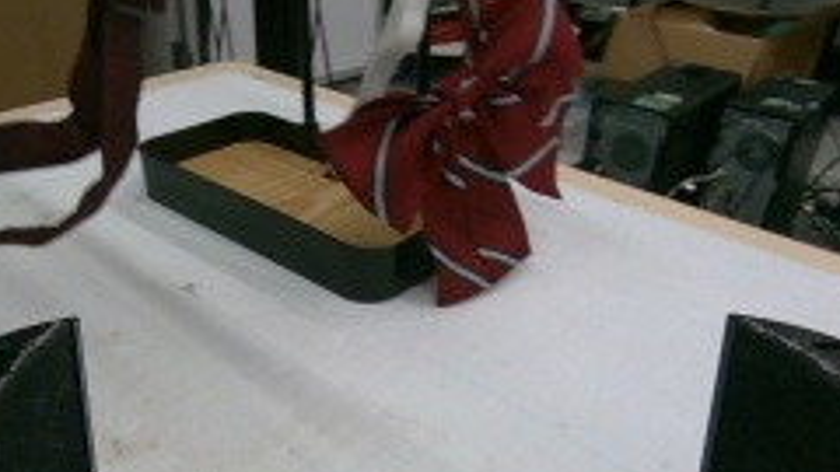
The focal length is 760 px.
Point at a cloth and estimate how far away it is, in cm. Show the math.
Position in the image: (428, 152)
Edges: (379, 215), (580, 57)
Size in pixels = √((580 - 379)² + (215 - 57)²) = 256 px
Physical size ≈ 11.8 cm
Distance from the camera = focal length · physical size / size in pixels = 760 · 11.8 / 256 = 35.0 cm
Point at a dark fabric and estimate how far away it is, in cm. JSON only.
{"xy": [103, 92], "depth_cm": 20.4}
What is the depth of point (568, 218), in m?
0.434
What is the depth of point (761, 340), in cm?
8.9
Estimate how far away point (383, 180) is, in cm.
32.8
